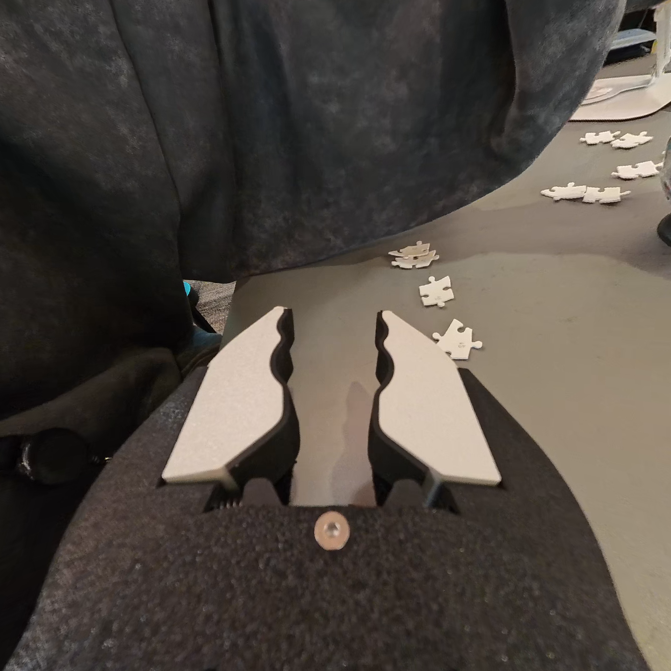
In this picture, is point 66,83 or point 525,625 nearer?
point 525,625

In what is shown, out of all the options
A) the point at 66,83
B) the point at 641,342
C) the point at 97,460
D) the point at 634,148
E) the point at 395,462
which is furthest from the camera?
the point at 634,148

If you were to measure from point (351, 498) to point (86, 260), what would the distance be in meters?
0.24

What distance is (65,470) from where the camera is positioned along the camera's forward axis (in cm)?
16.8

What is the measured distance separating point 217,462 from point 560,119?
0.869ft

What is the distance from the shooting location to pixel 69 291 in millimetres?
188

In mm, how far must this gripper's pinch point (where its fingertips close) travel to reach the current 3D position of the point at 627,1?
247

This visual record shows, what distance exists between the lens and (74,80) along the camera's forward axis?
145mm

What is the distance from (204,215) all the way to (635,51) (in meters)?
0.82

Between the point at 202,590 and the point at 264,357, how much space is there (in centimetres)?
6.1

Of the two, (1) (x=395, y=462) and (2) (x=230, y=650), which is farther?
(1) (x=395, y=462)

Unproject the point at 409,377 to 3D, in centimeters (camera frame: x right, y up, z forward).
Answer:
(2.3, -1.3, 8.8)

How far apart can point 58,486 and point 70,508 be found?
1.9cm

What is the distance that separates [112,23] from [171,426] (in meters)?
0.20

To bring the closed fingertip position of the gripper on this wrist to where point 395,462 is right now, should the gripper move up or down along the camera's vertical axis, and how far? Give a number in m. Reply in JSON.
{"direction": "down", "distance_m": 0.042}

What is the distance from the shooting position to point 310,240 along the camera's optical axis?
0.29m

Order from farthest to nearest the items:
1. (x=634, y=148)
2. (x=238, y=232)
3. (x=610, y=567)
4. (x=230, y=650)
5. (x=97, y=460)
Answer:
1. (x=634, y=148)
2. (x=238, y=232)
3. (x=97, y=460)
4. (x=610, y=567)
5. (x=230, y=650)

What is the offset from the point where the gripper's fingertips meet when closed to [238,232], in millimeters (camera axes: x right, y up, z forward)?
(-96, 92, 137)

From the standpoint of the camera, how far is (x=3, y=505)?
14.7 cm

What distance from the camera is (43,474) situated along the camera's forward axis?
158 millimetres

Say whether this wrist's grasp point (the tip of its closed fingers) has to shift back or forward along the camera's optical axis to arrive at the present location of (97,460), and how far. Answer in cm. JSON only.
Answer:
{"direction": "forward", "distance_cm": 5.2}

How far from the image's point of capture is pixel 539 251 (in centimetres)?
25.1

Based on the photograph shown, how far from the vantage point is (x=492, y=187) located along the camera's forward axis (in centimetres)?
22.2

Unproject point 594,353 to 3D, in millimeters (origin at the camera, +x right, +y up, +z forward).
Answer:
(163, -11, 178)

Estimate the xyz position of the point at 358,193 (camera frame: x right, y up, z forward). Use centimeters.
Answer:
(2.0, 12.4, 24.5)

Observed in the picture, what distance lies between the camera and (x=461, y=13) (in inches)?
6.59
